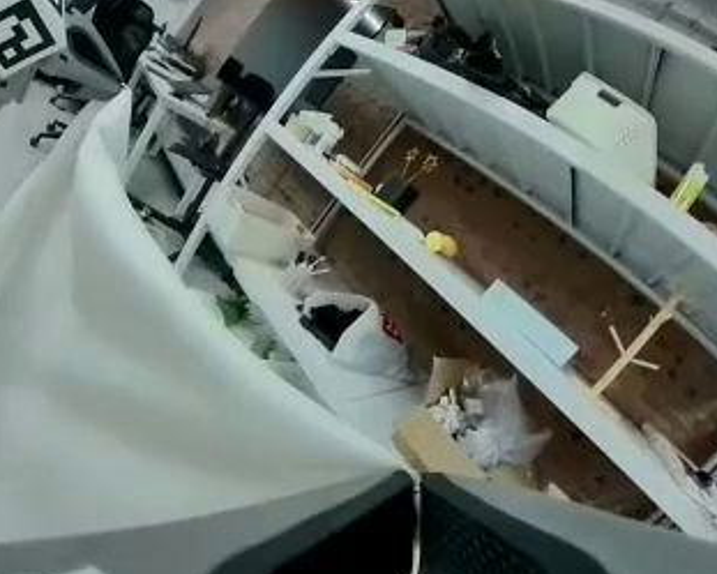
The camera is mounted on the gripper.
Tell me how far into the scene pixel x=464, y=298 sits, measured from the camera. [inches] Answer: Maybe 28.9 inches.
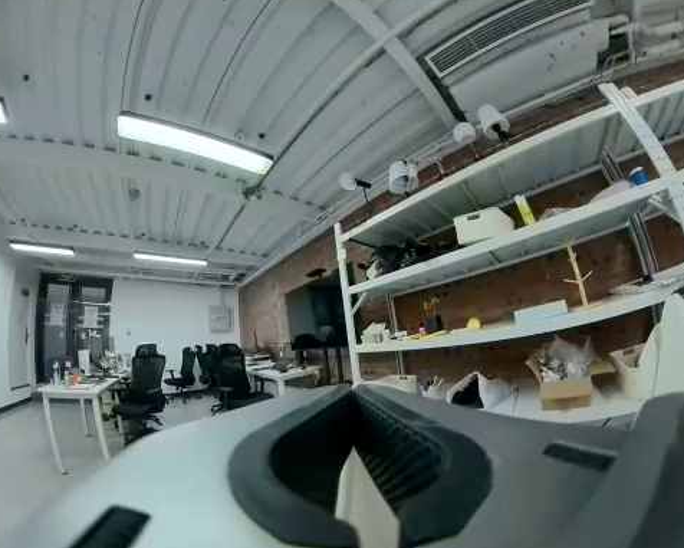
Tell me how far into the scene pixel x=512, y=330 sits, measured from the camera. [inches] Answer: Maybe 31.0 inches.
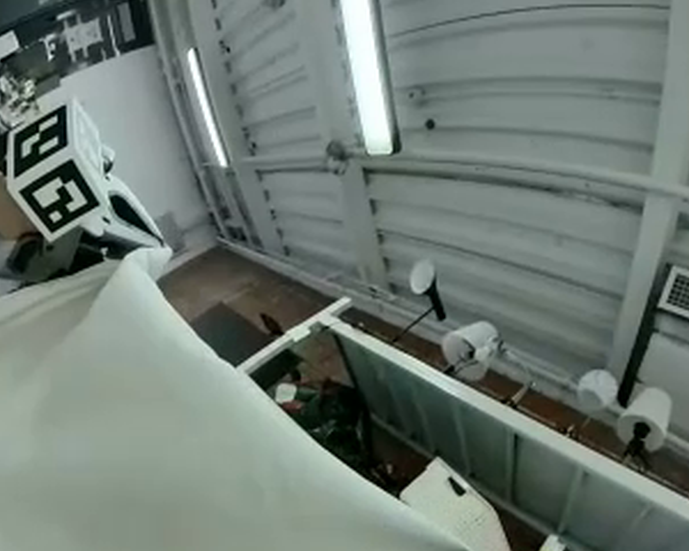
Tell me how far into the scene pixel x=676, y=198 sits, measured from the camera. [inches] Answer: Maybe 33.1 inches.
